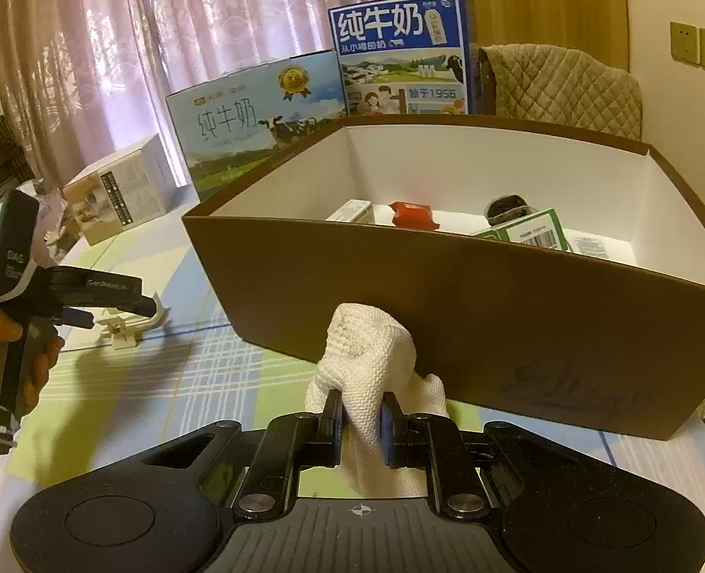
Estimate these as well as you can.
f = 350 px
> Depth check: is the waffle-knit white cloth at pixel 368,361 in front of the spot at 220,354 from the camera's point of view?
Yep.
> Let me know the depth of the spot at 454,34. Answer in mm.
407 mm from the camera.
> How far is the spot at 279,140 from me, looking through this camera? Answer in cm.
The spot at 279,140 sits about 53.1 cm away.
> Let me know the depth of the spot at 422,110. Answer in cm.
It's about 51.4 cm away.
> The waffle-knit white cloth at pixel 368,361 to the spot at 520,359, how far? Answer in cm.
Around 8.5 cm, point to point.
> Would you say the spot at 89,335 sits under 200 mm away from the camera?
Nope.
